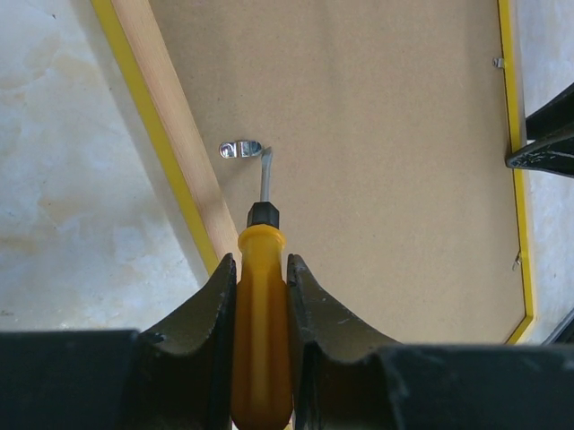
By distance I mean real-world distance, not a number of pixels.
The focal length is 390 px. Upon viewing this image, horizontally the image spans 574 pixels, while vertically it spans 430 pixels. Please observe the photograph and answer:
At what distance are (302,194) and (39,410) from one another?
0.202 m

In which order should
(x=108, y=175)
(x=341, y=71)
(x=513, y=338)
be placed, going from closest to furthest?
(x=108, y=175) → (x=341, y=71) → (x=513, y=338)

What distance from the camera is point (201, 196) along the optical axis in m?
0.182

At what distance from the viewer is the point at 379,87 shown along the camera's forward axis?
25.8cm

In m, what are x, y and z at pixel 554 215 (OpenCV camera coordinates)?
(0.340, 0.001, 0.509)

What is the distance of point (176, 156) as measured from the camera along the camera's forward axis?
0.172 metres

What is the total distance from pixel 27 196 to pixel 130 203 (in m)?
0.041

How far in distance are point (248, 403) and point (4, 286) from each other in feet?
0.376

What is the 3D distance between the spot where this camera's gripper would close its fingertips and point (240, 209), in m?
0.060

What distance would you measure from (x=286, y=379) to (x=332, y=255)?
15.2 centimetres

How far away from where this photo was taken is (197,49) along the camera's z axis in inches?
6.95

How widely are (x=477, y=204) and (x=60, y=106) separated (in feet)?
1.105

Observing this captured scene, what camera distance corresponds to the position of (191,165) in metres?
0.176

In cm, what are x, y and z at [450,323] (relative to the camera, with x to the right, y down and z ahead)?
(14.6, 9.8, 35.5)

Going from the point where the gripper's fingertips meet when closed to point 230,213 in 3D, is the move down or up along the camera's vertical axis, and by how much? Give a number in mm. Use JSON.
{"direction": "up", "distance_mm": 20}

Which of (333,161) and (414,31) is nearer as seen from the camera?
(333,161)

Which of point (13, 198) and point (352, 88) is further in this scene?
point (352, 88)

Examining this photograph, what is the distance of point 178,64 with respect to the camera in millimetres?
172

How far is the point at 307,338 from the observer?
8.0 cm

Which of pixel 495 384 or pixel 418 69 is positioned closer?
pixel 495 384

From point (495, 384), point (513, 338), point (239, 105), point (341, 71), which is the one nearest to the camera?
point (495, 384)

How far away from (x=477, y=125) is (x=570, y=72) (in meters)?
0.248

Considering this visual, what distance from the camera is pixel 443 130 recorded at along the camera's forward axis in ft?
1.014

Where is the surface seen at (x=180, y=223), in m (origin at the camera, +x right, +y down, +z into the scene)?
(-0.053, 0.004, 0.189)

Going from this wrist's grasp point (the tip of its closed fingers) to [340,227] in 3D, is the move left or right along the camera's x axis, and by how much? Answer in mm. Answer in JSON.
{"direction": "right", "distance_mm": 42}

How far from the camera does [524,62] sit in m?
0.396

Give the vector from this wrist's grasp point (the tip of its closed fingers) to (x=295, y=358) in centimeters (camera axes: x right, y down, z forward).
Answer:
(1.1, 1.5, -5.7)
